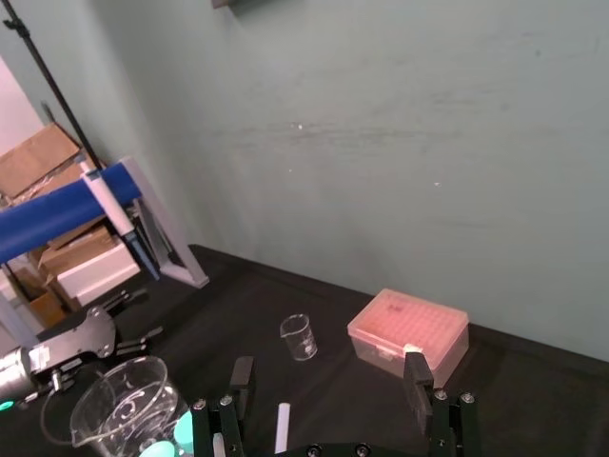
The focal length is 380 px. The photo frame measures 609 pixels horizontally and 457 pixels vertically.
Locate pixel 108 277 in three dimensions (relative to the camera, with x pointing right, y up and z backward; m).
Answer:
(-0.911, -0.196, -1.703)

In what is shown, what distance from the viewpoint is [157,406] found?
0.357 metres

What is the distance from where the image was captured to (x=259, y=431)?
1.394ft

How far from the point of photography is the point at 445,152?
678mm

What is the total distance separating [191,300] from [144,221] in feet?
0.627

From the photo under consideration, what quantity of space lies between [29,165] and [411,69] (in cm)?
163.4

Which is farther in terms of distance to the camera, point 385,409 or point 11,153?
point 11,153

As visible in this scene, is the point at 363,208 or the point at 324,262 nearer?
the point at 363,208

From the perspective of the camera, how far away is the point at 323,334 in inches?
21.05

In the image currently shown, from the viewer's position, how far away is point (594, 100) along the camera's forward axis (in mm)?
501

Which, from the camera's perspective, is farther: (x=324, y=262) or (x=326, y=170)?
(x=324, y=262)

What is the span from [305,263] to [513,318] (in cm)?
59.4

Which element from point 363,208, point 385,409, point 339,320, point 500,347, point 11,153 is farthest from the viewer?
point 11,153

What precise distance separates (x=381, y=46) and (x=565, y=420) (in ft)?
1.972

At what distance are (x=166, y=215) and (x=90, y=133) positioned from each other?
4.675ft

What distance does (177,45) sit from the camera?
101.9 cm

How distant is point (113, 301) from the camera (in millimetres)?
517

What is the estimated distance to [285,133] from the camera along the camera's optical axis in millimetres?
927

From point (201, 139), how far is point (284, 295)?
2.433 feet

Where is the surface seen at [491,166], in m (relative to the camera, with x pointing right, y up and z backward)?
(0.313, 0.117, -0.636)

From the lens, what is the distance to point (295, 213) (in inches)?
42.14

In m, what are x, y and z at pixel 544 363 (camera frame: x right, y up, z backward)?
(0.254, -0.138, -0.398)

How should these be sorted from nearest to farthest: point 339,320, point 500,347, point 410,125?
1. point 500,347
2. point 339,320
3. point 410,125
